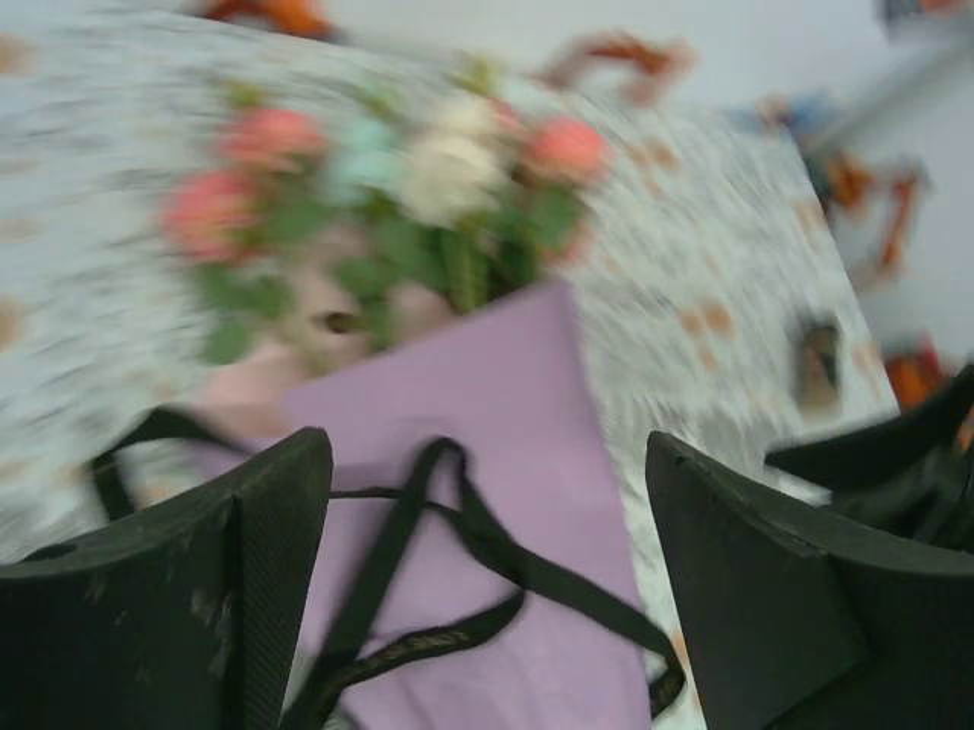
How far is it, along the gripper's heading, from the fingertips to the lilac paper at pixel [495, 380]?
0.194 m
